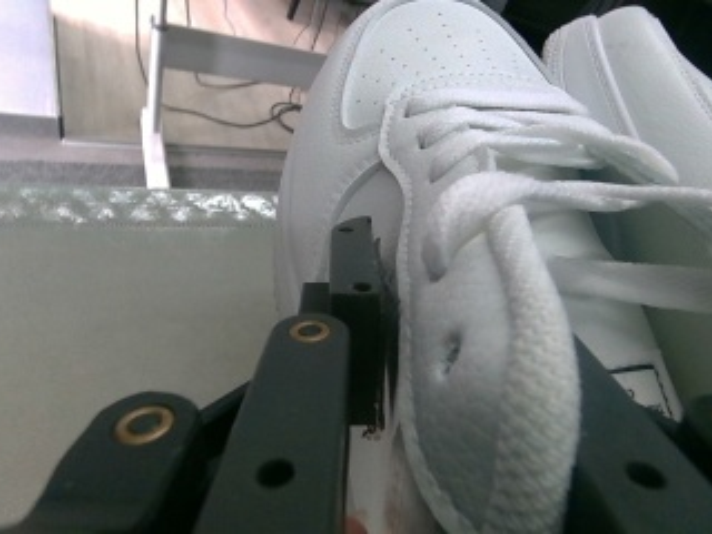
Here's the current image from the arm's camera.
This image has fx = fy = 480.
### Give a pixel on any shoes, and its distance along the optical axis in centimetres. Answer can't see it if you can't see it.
column 466, row 317, 7.0 centimetres

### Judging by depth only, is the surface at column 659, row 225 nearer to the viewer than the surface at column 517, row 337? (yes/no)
no

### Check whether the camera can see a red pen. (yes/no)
no

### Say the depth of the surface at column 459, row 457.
6.4 centimetres

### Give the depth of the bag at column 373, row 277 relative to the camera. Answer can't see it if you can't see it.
can't see it

